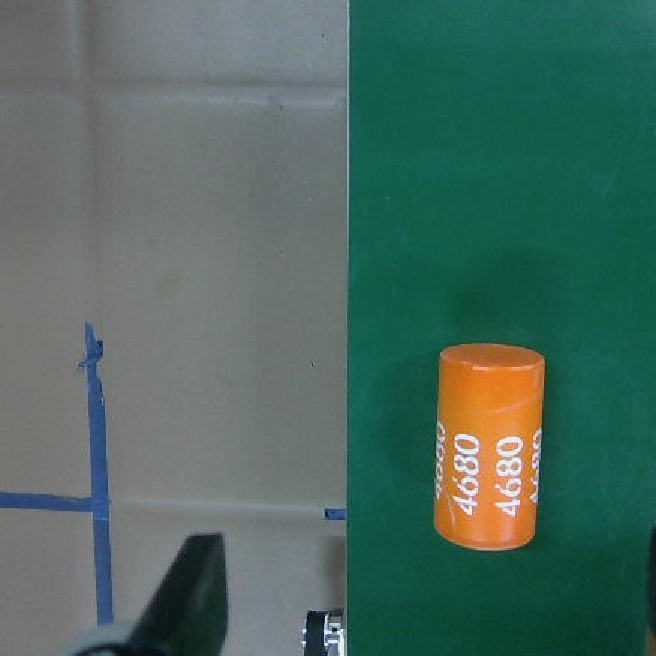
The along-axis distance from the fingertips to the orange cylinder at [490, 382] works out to 13 centimeters.
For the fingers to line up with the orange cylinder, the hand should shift 3 centimeters right.
